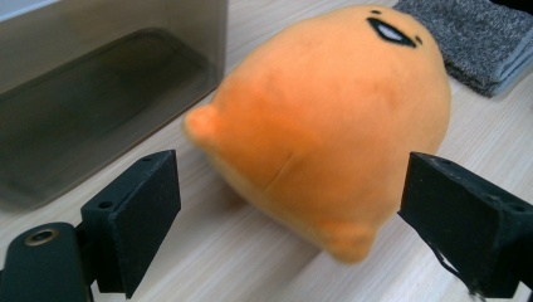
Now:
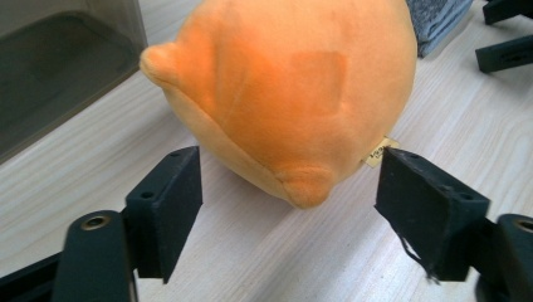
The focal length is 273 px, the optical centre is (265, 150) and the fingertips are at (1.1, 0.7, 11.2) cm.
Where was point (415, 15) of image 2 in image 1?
[484, 53]
